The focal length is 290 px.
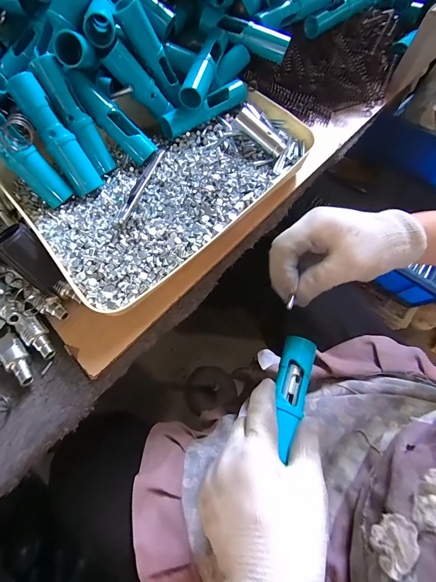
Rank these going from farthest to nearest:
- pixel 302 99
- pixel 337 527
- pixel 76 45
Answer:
pixel 302 99, pixel 337 527, pixel 76 45

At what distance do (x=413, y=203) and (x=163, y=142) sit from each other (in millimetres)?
649

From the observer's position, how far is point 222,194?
302mm

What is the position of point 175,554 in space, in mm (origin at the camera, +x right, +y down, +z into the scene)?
(-49, 266, 341)

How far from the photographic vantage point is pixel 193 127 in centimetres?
33.9

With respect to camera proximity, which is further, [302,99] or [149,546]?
[302,99]

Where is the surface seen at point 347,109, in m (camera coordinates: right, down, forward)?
(0.194, -0.280, 0.424)

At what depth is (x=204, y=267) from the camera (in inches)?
12.56

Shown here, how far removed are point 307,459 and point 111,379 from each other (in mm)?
178

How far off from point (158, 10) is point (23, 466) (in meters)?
0.48

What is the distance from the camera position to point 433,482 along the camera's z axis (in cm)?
22.5

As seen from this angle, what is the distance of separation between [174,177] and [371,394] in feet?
1.17

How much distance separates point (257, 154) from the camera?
0.34 meters

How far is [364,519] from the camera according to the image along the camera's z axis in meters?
0.28

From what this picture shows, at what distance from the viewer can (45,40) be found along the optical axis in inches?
9.90

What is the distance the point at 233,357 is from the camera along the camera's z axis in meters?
0.85

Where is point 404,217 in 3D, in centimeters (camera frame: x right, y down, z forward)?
(16.0, -6.8, 26.1)

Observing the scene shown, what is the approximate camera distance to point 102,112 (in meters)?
0.28

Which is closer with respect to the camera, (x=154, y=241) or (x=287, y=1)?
(x=154, y=241)

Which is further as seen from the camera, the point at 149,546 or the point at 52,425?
the point at 149,546

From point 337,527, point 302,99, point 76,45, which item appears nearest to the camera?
point 76,45

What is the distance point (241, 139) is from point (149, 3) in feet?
0.61

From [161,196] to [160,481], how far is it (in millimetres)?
328
